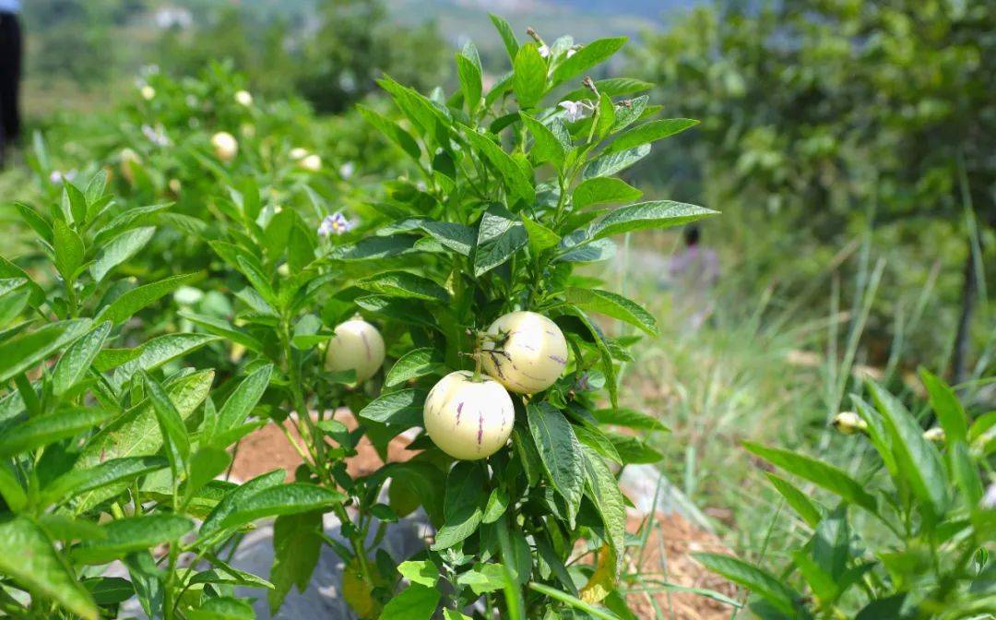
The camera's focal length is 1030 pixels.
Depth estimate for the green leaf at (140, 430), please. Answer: Approximately 80.7 centimeters
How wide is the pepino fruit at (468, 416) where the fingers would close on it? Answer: Approximately 7.4 centimeters
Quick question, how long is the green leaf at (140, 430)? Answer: Approximately 14.4 centimeters
